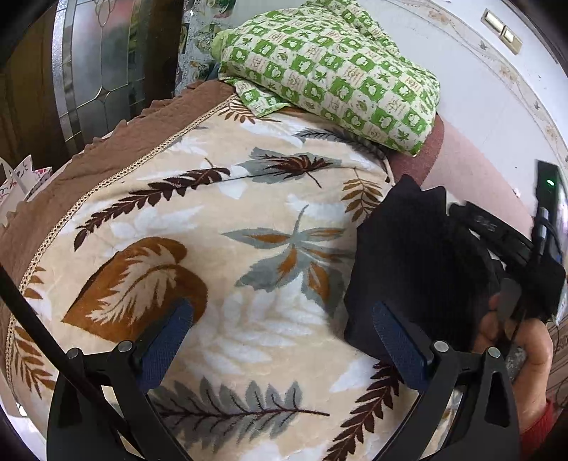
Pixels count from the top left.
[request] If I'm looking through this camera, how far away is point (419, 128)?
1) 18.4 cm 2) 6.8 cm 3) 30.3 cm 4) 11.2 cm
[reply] 3
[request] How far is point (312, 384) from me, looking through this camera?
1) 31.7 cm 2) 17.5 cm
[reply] 2
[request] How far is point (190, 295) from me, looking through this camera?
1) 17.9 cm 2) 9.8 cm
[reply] 1
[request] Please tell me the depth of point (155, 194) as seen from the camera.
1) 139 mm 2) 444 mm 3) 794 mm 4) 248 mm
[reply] 4
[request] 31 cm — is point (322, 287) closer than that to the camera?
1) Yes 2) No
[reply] 1
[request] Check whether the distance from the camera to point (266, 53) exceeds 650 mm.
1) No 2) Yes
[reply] 1
